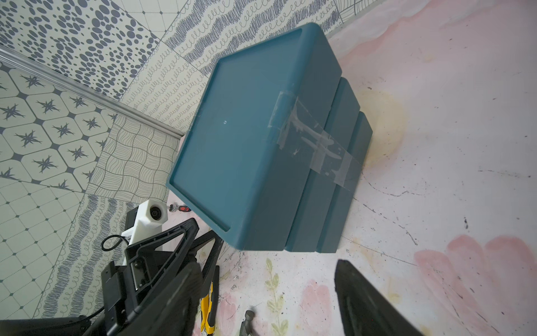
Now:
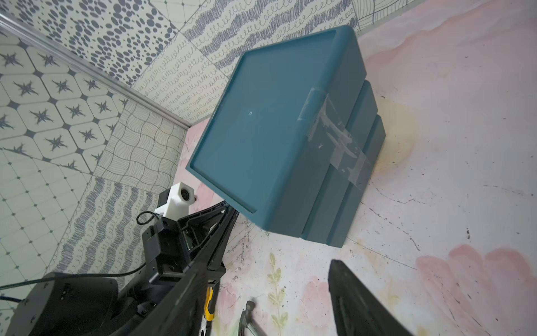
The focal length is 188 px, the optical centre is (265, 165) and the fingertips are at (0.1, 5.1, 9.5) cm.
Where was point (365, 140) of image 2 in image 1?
[350, 139]
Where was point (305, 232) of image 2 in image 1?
[289, 243]
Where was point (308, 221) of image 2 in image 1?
[291, 230]
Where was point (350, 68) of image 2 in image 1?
[321, 66]
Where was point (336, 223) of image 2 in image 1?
[327, 225]
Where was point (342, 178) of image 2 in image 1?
[326, 181]
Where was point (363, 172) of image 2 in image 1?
[351, 170]
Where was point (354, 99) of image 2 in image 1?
[330, 98]
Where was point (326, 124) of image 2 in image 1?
[300, 128]
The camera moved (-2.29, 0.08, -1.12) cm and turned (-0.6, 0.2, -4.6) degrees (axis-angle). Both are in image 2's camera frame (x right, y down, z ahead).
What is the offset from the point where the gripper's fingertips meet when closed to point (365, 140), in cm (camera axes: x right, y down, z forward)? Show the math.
In image 1: (350, 139)
Lens distortion: small, but non-square pixels can throw off triangulation
Depth ≈ 27.3 cm
Right of the camera ≈ 14.5 cm
Down from the camera ≈ -3.4 cm
From the fingertips = (right, down, depth) - fingertips = (14.5, -3.4, 27.3) - (0.1, 5.1, 9.5) = (14.4, -8.5, 17.8) cm
Between the fingers? no
